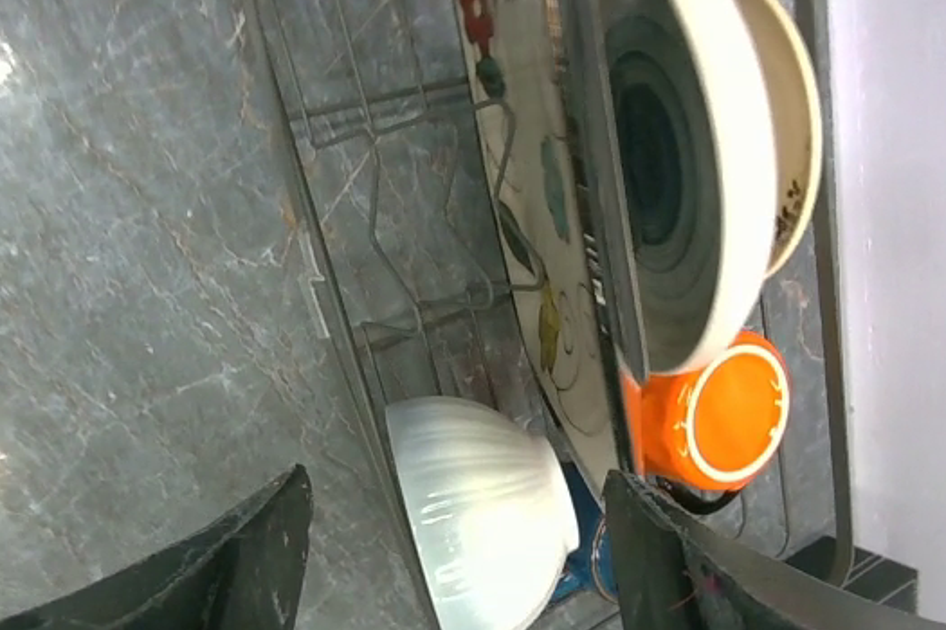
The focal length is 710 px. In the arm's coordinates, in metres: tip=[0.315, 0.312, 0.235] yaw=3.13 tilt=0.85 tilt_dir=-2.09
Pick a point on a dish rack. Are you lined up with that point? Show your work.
Dish rack: at (354, 42)
Where the gripper would land, going straight down: (239, 378)
Gap right in the image ~ 0.059 m
Gap up in the image ~ 0.158 m
Image right, in the arm's axes = (cos(yaw), sin(yaw)) = (cos(3.13), sin(3.13)) = (-1.000, 0.012)
Image up, in the arm's axes = (-sin(yaw), cos(yaw)) = (-0.012, -1.000)
Move = gap right * image right + gap up * image up = 0.059 * (-1.000, 0.012) + 0.158 * (-0.012, -1.000) = (-0.061, -0.157) m
Goal = tip + move = (0.315, 0.312) + (-0.061, -0.157) = (0.254, 0.155) m
Length of the move = sqrt((-0.061)**2 + (-0.157)**2) = 0.168 m
Lined up (within 0.02 m)? 0.168 >= 0.02, so no
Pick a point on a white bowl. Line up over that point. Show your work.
White bowl: at (482, 483)
Where the gripper would land, going straight down: (239, 378)
Gap right in the image ~ 0.066 m
Gap up in the image ~ -0.033 m
Image right, in the arm's axes = (cos(yaw), sin(yaw)) = (cos(3.13), sin(3.13)) = (-1.000, 0.012)
Image up, in the arm's axes = (-sin(yaw), cos(yaw)) = (-0.012, -1.000)
Move = gap right * image right + gap up * image up = 0.066 * (-1.000, 0.012) + (-0.033) * (-0.012, -1.000) = (-0.066, 0.034) m
Goal = tip + move = (0.315, 0.312) + (-0.066, 0.034) = (0.249, 0.346) m
Length of the move = sqrt((-0.066)**2 + 0.034**2) = 0.074 m
Lined up already (within 0.02 m)? 0.074 >= 0.02, so no
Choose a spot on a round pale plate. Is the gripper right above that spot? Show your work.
Round pale plate: at (786, 65)
Where the gripper would land, going straight down: (239, 378)
Gap right in the image ~ 0.189 m
Gap up in the image ~ 0.129 m
Image right, in the arm's axes = (cos(yaw), sin(yaw)) = (cos(3.13), sin(3.13)) = (-1.000, 0.012)
Image up, in the arm's axes = (-sin(yaw), cos(yaw)) = (-0.012, -1.000)
Move = gap right * image right + gap up * image up = 0.189 * (-1.000, 0.012) + 0.129 * (-0.012, -1.000) = (-0.191, -0.127) m
Goal = tip + move = (0.315, 0.312) + (-0.191, -0.127) = (0.124, 0.185) m
Length of the move = sqrt((-0.191)**2 + (-0.127)**2) = 0.229 m
Lined up (within 0.02 m)? 0.229 >= 0.02, so no
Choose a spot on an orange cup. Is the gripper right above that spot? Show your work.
Orange cup: at (707, 425)
Where the gripper would land, going straight down: (239, 378)
Gap right in the image ~ 0.196 m
Gap up in the image ~ -0.026 m
Image right, in the arm's axes = (cos(yaw), sin(yaw)) = (cos(3.13), sin(3.13)) = (-1.000, 0.012)
Image up, in the arm's axes = (-sin(yaw), cos(yaw)) = (-0.012, -1.000)
Move = gap right * image right + gap up * image up = 0.196 * (-1.000, 0.012) + (-0.026) * (-0.012, -1.000) = (-0.196, 0.028) m
Goal = tip + move = (0.315, 0.312) + (-0.196, 0.028) = (0.119, 0.340) m
Length of the move = sqrt((-0.196)**2 + 0.028**2) = 0.198 m
Lined up (within 0.02 m)? 0.198 >= 0.02, so no
